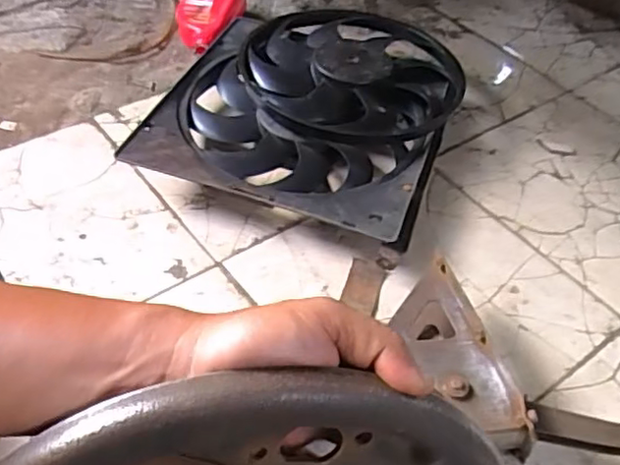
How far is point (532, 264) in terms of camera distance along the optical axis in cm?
89.7

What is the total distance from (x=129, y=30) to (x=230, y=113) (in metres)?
0.392

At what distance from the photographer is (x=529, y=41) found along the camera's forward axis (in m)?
1.254

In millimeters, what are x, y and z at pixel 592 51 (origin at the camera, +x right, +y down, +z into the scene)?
(543, -347, 1230)

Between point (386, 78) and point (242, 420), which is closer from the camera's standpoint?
point (242, 420)

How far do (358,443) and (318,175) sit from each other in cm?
72.6

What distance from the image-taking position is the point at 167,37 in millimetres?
1242

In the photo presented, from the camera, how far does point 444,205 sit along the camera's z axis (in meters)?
0.974

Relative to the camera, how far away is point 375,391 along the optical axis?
0.923 ft

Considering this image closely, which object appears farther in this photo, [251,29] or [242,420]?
[251,29]

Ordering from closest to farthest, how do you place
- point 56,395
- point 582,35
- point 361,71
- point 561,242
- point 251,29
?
1. point 56,395
2. point 561,242
3. point 361,71
4. point 251,29
5. point 582,35

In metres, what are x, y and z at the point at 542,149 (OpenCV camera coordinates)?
(0.385, -0.136, 1.057)

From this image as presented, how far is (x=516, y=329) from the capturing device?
0.824 m

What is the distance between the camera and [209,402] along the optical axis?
0.260m

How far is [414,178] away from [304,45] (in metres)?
0.334

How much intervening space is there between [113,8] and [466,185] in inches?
32.13

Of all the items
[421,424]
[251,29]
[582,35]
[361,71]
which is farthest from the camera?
[582,35]

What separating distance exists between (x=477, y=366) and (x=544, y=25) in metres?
0.857

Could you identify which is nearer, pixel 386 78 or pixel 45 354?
pixel 45 354

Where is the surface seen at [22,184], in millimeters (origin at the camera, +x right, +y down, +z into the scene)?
(-426, -71, 947)

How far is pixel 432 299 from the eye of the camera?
0.771 meters

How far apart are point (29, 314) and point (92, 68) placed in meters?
0.978

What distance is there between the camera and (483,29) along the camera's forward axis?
1.284m
